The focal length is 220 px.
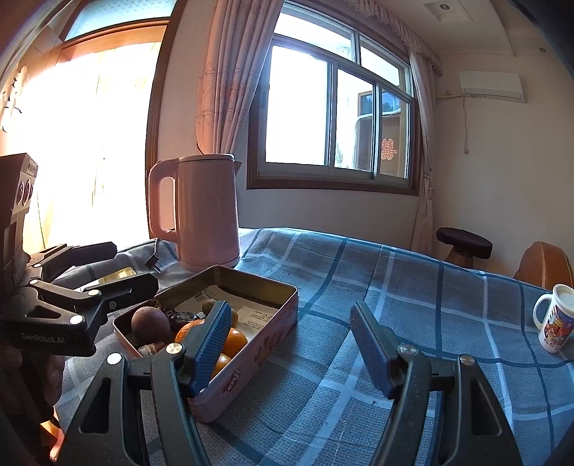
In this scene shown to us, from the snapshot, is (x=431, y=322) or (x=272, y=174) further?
(x=272, y=174)

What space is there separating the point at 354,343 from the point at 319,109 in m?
1.536

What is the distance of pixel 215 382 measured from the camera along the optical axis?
0.466 feet

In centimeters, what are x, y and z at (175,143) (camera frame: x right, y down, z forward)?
(-56.6, -51.2, 89.8)

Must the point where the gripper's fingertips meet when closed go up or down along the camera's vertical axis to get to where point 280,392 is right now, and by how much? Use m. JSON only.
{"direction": "down", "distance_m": 0.106}

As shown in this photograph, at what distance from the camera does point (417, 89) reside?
152.1 centimetres

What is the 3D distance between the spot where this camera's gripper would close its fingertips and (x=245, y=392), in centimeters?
12.4

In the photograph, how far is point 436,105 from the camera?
174.9 centimetres

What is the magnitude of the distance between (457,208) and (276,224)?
2.020 metres

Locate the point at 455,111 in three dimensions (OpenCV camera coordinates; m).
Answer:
(1.856, -1.517, 1.578)

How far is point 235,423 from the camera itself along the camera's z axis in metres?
0.142

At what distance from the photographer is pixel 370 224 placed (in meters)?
1.777

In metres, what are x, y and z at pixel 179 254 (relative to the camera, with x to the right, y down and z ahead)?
(-0.233, 0.016, 0.426)

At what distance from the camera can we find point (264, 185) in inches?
47.70

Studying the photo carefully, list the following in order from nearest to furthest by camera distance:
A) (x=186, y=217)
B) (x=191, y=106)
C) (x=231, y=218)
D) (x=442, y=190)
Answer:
(x=186, y=217), (x=231, y=218), (x=191, y=106), (x=442, y=190)

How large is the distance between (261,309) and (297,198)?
3.643 feet

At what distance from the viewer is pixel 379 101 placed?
4.902 feet

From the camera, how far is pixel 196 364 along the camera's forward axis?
2.74 inches

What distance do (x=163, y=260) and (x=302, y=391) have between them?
0.402 metres

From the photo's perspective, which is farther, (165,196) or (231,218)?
(165,196)

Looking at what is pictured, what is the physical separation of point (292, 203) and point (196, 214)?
98.8cm

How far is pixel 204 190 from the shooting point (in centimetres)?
38.2

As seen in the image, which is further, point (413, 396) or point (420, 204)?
point (420, 204)

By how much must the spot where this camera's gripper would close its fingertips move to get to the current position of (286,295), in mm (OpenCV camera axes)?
(-6, 30, 170)

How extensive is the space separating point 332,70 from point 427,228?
5.913ft

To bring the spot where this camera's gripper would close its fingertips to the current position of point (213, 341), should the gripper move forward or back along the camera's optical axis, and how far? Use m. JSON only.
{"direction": "back", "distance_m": 0.041}

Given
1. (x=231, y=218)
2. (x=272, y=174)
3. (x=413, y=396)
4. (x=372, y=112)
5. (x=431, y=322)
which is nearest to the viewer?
(x=413, y=396)
